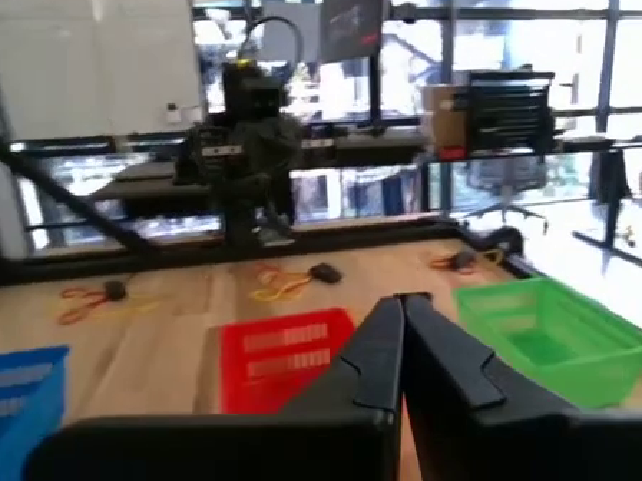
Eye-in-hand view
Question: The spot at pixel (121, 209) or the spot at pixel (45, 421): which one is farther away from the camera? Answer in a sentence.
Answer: In this photo, of the spot at pixel (121, 209) and the spot at pixel (45, 421), the more distant one is the spot at pixel (121, 209).

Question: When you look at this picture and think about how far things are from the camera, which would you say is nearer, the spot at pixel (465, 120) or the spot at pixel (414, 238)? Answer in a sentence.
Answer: When the spot at pixel (465, 120) and the spot at pixel (414, 238) are compared by distance to the camera, the closer is the spot at pixel (414, 238).

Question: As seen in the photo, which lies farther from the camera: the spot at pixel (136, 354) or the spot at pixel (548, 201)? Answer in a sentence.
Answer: In terms of distance to the camera, between the spot at pixel (136, 354) and the spot at pixel (548, 201) the larger belongs to the spot at pixel (548, 201).

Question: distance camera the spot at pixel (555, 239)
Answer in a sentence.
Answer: The spot at pixel (555, 239) sits 331cm from the camera.

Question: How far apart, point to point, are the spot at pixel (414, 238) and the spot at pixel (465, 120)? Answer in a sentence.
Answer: Between the spot at pixel (414, 238) and the spot at pixel (465, 120), the distance is 167cm.

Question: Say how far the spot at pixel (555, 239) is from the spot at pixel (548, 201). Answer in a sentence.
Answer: The segment joining the spot at pixel (555, 239) and the spot at pixel (548, 201) has a length of 53cm.

